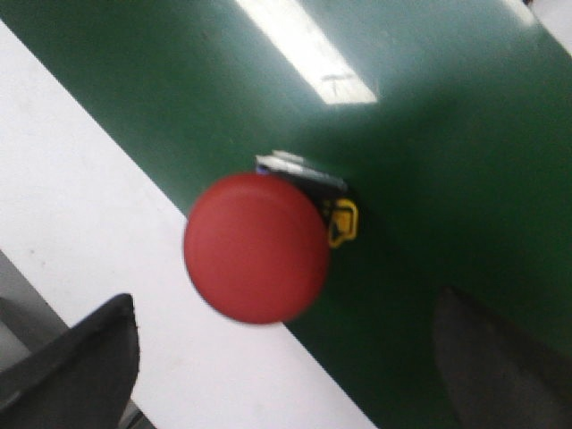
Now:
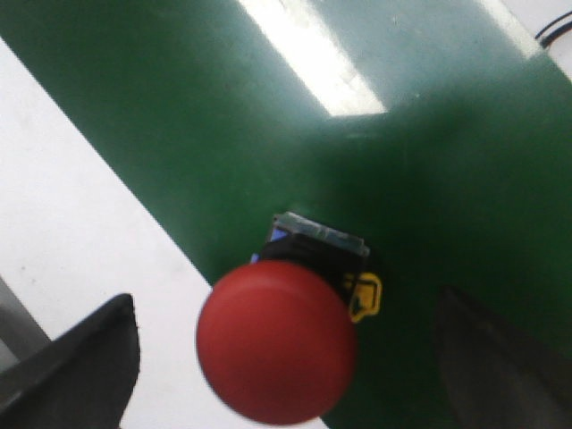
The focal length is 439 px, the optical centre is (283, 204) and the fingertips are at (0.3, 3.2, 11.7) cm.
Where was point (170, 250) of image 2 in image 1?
[174, 227]
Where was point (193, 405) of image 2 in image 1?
[203, 376]
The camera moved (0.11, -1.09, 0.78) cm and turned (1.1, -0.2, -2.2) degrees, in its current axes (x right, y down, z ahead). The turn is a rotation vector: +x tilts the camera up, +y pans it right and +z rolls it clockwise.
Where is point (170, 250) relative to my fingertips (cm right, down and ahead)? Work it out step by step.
Same point in image 1: (174, 227)
Lens distortion: small
Corrected for the turn = (174, 227) rotated by (-1.1, 0.2, 2.2) degrees = (175, 231)
Disparity in y = 231 - 250 = -19 px
Pixels from centre = 231 - 204 = 27 px
Depth = (focal length · move down - pixels from centre · move ahead) / disparity = (439 · (-1.09) - 27 · 0.78) / (-19) = (-478.51 - 21.06) / (-19) = -499.57 / (-19) = 26.3 cm
Right of the camera = (x - centre x) · depth / focal length = (170 - 283) · 26.3 / 439 = -6.8 cm
Down from the camera = (y - centre y) · depth / focal length = (250 - 204) · 26.3 / 439 = 2.8 cm
Offset = (right, down, depth) - fingertips = (-6.8, 2.8, 26.3) - (0.3, 3.2, 11.7) = (-7.1, -0.4, 14.6) cm
Between the fingers? no
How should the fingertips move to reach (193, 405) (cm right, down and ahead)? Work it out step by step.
Same point in image 1: (203, 376)
Lens distortion: small
Corrected for the turn = (203, 376) rotated by (-1.1, 0.2, 2.2) degrees = (197, 382)
Disparity in y = 382 - 405 = -23 px
Pixels from centre = 382 - 204 = 178 px
Depth = (focal length · move down - pixels from centre · move ahead) / disparity = (439 · (-1.09) - 178 · 0.78) / (-23) = (-478.51 - 138.84) / (-23) = -617.35 / (-23) = 26.8 cm
Right of the camera ≈ -5.4 cm
Down from the camera ≈ 12.2 cm
Offset = (right, down, depth) - fingertips = (-5.4, 12.2, 26.8) - (0.3, 3.2, 11.7) = (-5.7, 9.0, 15.1) cm
Between the fingers? no
